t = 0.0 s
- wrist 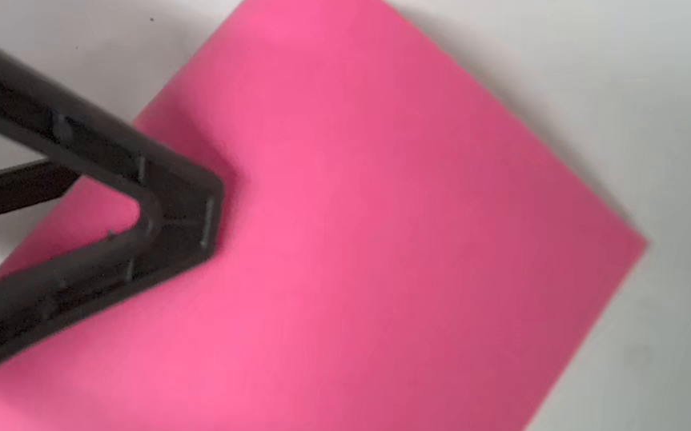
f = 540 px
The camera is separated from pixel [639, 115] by 13.9 cm.
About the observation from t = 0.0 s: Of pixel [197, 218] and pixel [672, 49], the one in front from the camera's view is pixel [197, 218].
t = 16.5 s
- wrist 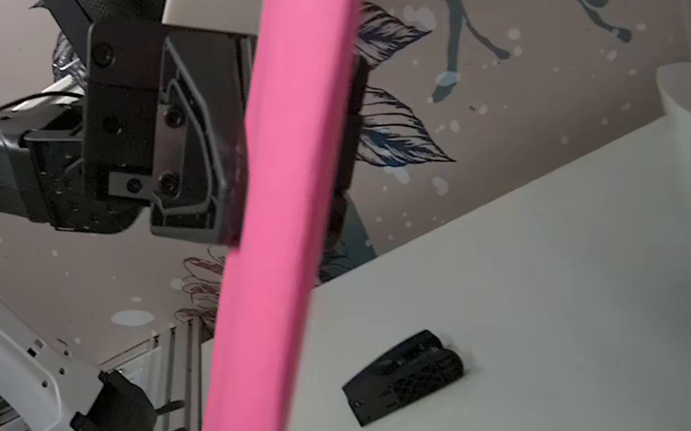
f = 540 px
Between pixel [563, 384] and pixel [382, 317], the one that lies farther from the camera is pixel [382, 317].
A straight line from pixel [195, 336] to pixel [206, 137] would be 63.3 cm long.
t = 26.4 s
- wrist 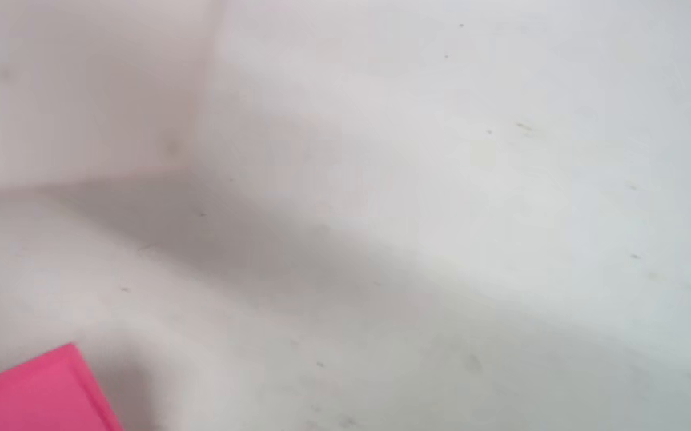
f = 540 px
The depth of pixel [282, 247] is 14.0 cm.
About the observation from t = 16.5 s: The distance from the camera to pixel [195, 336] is 73.4 cm.
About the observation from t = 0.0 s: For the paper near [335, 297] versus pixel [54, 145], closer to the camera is pixel [54, 145].
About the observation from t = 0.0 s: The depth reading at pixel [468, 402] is 11.1 cm.
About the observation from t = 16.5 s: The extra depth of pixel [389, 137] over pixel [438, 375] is 24.5 cm.
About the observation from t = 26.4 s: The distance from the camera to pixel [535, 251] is 16.3 cm.
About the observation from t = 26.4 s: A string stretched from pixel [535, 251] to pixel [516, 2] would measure 13.0 cm.
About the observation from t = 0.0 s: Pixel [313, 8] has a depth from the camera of 12.6 cm.
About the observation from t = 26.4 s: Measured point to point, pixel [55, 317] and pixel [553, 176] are 14.8 cm apart.
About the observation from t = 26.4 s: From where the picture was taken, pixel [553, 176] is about 18.5 cm away.
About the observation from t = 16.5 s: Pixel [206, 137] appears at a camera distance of 15.2 cm.
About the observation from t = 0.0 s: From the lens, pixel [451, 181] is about 12.1 cm away.
